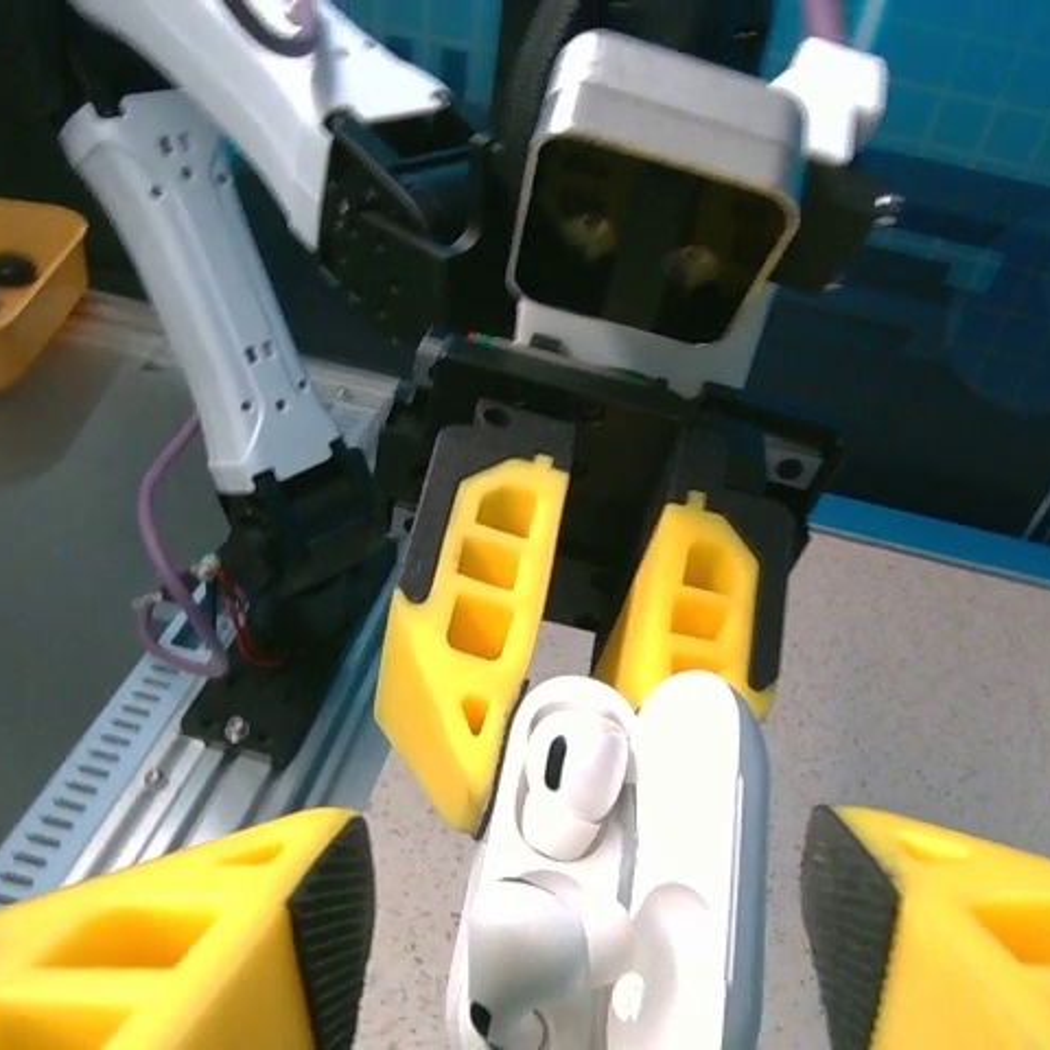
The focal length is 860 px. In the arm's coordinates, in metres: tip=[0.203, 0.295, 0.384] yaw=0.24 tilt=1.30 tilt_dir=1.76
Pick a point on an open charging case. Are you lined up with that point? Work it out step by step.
Open charging case: at (698, 858)
Where the gripper would land if lowered straight down: (553, 952)
Gap right in the picture: about 0.017 m
Gap up in the picture: about 0.008 m
Picture right, in the arm's axes = (cos(yaw), sin(yaw)) = (cos(0.24), sin(0.24)) = (0.971, 0.238)
Picture up, in the arm's axes = (-sin(yaw), cos(yaw)) = (-0.238, 0.971)
Move = gap right * picture right + gap up * picture up = 0.017 * (0.971, 0.238) + 0.008 * (-0.238, 0.971) = (0.015, 0.012) m
Goal = tip + move = (0.203, 0.295) + (0.015, 0.012) = (0.218, 0.307) m
Distance to move = sqrt(0.015^2 + 0.012^2) = 0.019 m
Lined up (within 0.02 m)? 0.019 < 0.02, so yes
